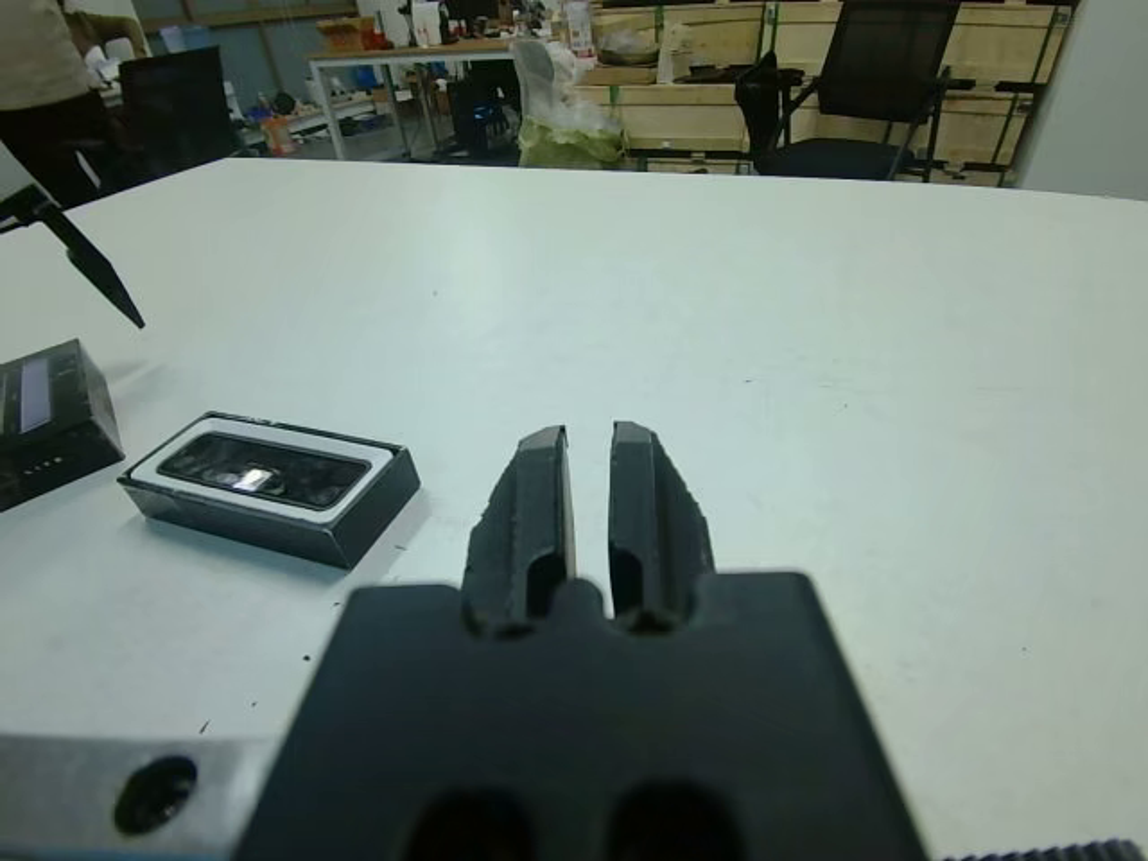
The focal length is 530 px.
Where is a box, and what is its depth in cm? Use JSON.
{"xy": [269, 510], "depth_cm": 19.2}
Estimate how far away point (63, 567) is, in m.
0.202
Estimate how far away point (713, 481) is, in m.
0.224
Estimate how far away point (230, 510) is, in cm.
19.5
